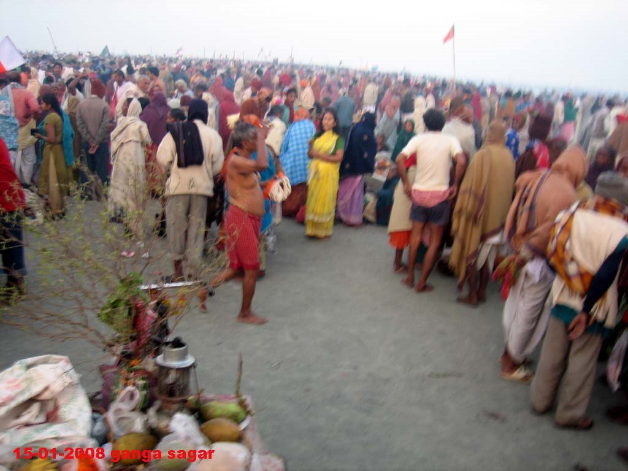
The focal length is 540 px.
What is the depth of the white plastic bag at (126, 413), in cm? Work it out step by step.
Opposite edges: (128, 385), (140, 432)
Physical span ≈ 20.8 cm
Apparent span = sqrt((140 - 128)^2 + (432 - 385)^2) = 49 px
Depth = focal length * physical span / apparent span = 540 * 20.8 / 49 = 229.2 cm
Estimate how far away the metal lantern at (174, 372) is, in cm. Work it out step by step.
Opposite edges: (173, 337), (179, 406)
Physical span ≈ 31.3 cm
Apparent span = sqrt((179 - 173)^2 + (406 - 337)^2) = 69 px
Depth = focal length * physical span / apparent span = 540 * 31.3 / 69 = 245.0 cm
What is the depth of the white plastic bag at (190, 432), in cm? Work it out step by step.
Opposite edges: (170, 421), (206, 443)
Physical span ≈ 18.0 cm
Apparent span = sqrt((206 - 170)^2 + (443 - 421)^2) = 42 px
Depth = focal length * physical span / apparent span = 540 * 18.0 / 42 = 231.4 cm
